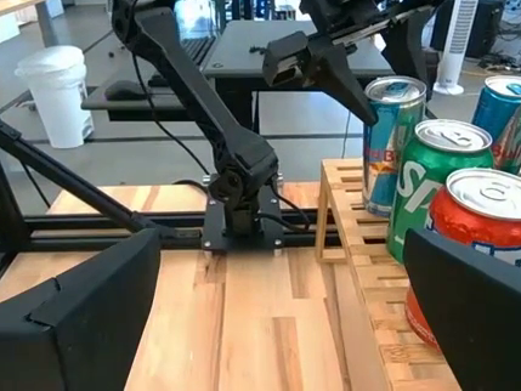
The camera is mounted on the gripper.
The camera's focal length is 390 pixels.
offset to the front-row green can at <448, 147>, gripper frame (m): 0.131 to the right; 0.024 down; 0.172 forward
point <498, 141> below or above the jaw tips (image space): above
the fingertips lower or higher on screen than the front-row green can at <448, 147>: lower
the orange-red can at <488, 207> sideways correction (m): 0.125 to the right
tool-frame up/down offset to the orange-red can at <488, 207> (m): 0.039 down
